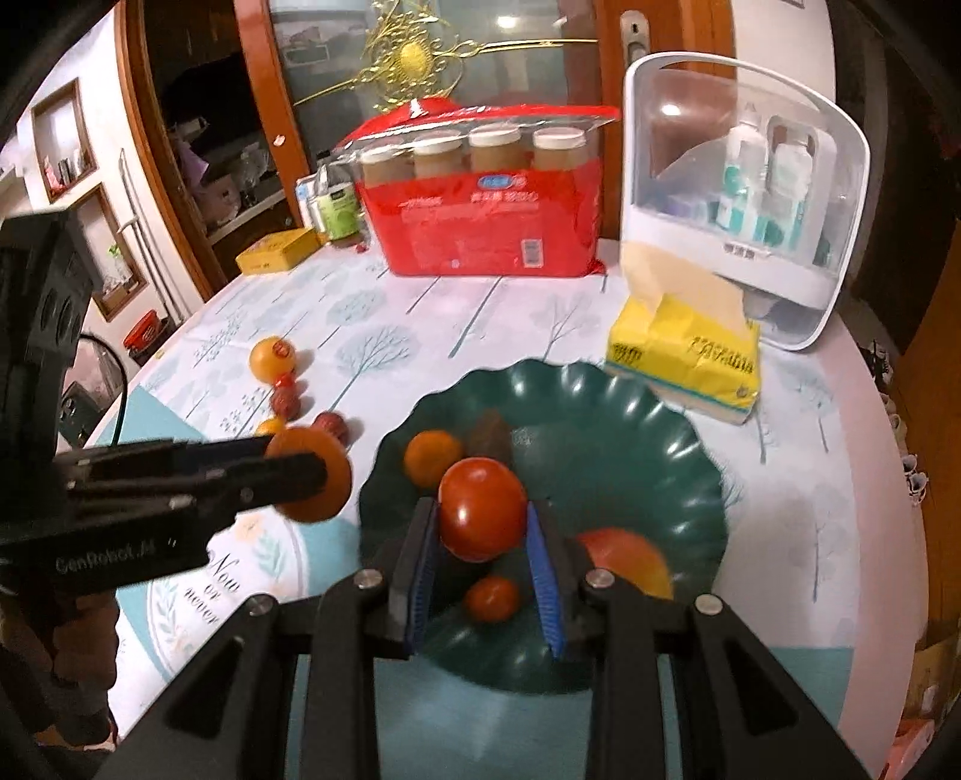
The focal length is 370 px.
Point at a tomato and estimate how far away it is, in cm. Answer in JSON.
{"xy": [482, 497], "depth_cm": 11.4}
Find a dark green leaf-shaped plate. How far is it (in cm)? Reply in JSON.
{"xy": [599, 448], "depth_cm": 25.9}
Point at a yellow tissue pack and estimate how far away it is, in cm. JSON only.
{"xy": [682, 331], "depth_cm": 25.2}
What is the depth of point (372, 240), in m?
0.598
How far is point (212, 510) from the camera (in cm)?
8.4
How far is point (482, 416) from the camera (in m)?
0.259
